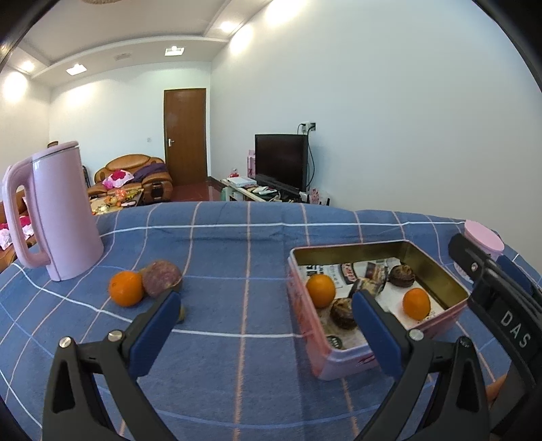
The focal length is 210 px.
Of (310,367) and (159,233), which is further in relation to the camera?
(159,233)

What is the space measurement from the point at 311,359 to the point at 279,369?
29 mm

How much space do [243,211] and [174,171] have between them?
4171mm

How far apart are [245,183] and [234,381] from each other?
209.0 cm

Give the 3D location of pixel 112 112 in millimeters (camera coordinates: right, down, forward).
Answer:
(-2957, -2314, 2710)

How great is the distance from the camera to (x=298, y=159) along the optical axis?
153.6 cm

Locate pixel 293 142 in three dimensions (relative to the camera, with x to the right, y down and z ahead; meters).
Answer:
(0.228, -0.701, 1.523)

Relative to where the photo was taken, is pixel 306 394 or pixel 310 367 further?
pixel 310 367

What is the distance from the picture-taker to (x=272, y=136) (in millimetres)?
1742

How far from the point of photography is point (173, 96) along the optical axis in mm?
3246

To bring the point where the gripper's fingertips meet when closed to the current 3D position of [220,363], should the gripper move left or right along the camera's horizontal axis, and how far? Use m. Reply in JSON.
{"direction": "left", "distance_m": 0.039}

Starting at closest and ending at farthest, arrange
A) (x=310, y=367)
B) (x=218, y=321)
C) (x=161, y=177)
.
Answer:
(x=310, y=367), (x=218, y=321), (x=161, y=177)

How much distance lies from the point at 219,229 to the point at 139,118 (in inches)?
168.20

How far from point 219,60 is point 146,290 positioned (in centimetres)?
434.5

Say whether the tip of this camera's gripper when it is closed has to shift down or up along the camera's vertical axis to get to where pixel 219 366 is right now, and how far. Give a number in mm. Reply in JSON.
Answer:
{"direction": "down", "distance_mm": 83}

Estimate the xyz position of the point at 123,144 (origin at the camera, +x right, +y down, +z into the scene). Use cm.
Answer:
(-275.0, -169.7, 308.8)

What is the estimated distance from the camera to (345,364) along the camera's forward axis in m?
0.13

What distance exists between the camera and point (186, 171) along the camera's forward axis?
4.01 m

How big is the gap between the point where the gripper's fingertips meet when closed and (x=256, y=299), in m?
0.11

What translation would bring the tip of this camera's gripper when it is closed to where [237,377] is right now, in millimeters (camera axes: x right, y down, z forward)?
(-23, 88, 12)

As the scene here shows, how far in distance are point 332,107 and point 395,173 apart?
691 mm

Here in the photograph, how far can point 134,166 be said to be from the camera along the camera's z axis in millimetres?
3032

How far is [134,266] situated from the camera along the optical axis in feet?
0.91

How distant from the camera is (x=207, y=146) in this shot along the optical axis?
405.9cm

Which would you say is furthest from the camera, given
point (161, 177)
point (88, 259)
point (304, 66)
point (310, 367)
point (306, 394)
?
point (161, 177)

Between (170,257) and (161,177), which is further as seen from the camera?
(161,177)

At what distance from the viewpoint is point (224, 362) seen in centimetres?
15.6
